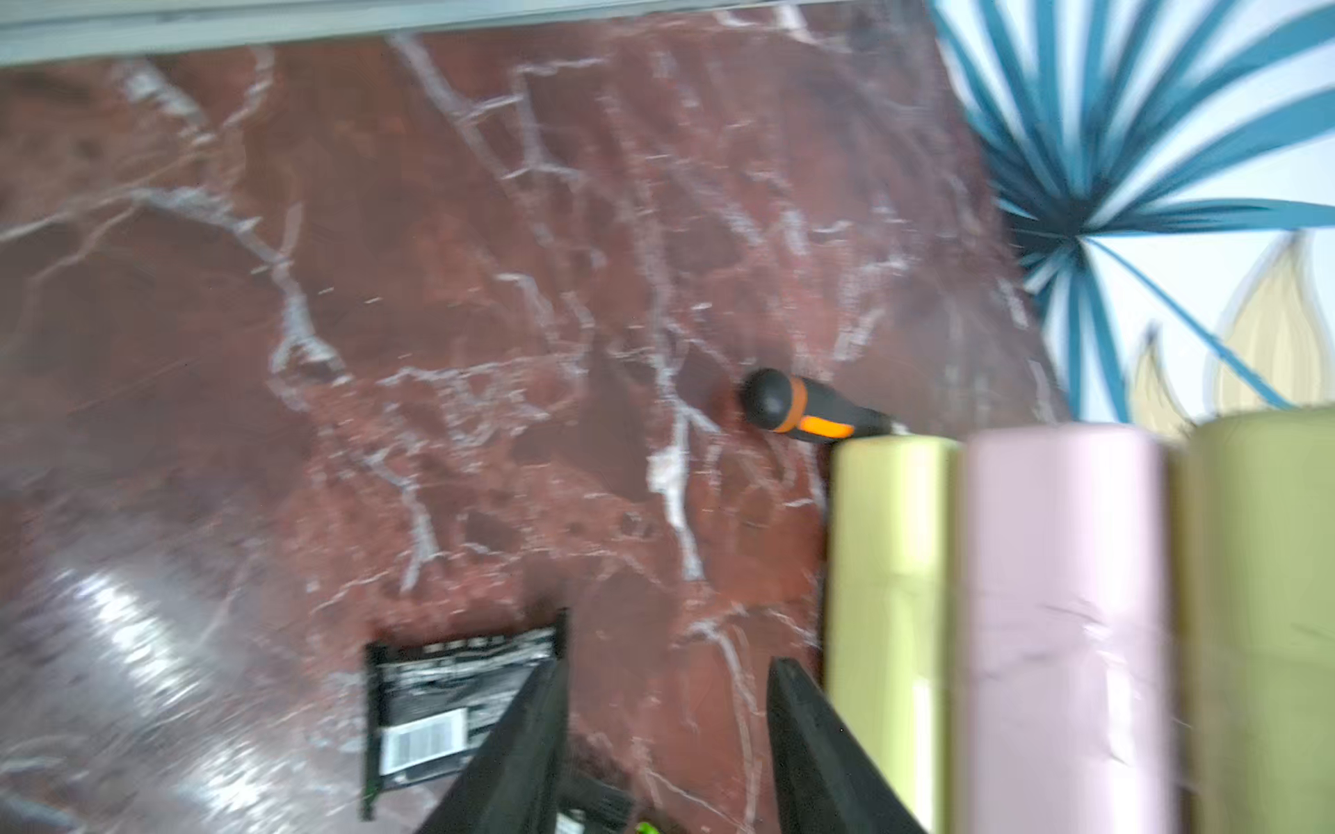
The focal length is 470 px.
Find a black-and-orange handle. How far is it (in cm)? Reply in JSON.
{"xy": [795, 406], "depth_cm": 25.4}
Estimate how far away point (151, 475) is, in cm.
15.4
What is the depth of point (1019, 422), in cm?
43.8
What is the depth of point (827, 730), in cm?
7.3
